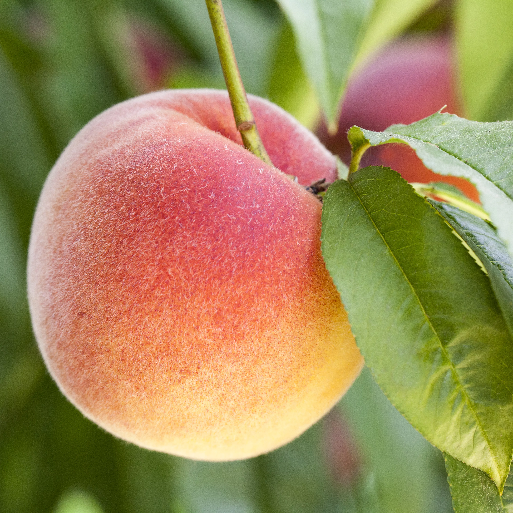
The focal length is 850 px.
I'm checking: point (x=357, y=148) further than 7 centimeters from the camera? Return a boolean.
true
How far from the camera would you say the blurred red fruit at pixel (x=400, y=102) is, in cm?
Estimated at 29.0 centimeters.
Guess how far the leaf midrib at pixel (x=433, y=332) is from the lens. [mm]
The depth is 144 millimeters.
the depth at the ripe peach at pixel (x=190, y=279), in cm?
Roughly 14.8 centimeters.
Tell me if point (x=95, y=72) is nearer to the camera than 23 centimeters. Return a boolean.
false
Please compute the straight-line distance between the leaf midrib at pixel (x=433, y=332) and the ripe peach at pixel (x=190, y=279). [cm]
Close to 4.3 centimeters.
